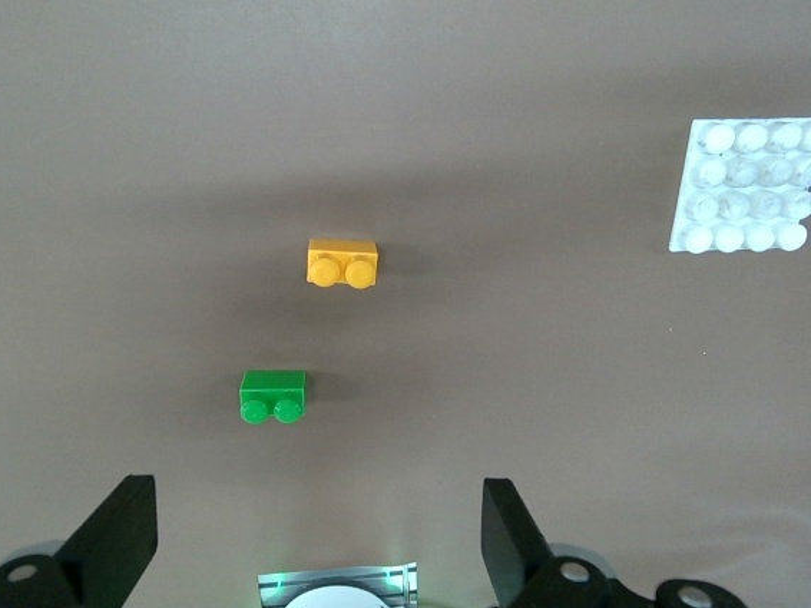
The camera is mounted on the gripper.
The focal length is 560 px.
Operator: If you faced the camera, which of your ears, right or left, would be nearer to the green two-stud brick at 274,396?
Robot: right
Operator: If this image loads line by line from the bottom up, which of the green two-stud brick at 274,396 or the yellow block at 343,263 appears on screen first?
Robot: the green two-stud brick
Operator: If this photo were mirrored side-to-side, on which side of centre would the green two-stud brick at 274,396 be: right or left?
Robot: right
